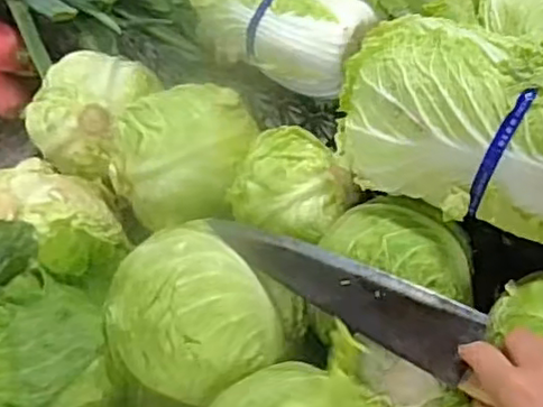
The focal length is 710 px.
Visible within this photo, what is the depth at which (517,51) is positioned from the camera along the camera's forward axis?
1.770ft

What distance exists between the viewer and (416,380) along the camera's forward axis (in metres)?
0.554

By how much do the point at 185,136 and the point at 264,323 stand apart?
0.728ft

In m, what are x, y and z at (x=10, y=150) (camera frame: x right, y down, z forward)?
(-0.309, -0.067, 0.977)

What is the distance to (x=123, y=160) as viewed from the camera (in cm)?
74.7

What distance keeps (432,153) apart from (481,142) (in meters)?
0.045

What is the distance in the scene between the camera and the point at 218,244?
24.23 inches

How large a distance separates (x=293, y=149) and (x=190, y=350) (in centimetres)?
21.7

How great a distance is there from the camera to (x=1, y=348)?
0.607 m

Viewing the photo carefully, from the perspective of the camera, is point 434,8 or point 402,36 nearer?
point 402,36

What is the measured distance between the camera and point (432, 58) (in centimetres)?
54.8

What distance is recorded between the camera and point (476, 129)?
0.526m

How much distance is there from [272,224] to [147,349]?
148mm

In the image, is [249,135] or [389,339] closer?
[389,339]

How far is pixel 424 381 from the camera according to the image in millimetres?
552

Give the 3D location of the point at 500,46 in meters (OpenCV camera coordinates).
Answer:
(0.186, -0.128, 0.549)

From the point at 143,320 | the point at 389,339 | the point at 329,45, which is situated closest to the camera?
the point at 389,339

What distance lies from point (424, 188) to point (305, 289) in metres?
0.130

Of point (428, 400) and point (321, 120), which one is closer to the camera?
point (428, 400)

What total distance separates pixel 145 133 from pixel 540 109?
1.267ft

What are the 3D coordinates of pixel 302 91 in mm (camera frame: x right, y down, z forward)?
(39, -130, 832)

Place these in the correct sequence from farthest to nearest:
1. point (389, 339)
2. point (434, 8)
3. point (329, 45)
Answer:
point (329, 45)
point (434, 8)
point (389, 339)

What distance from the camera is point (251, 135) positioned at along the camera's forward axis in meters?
0.732
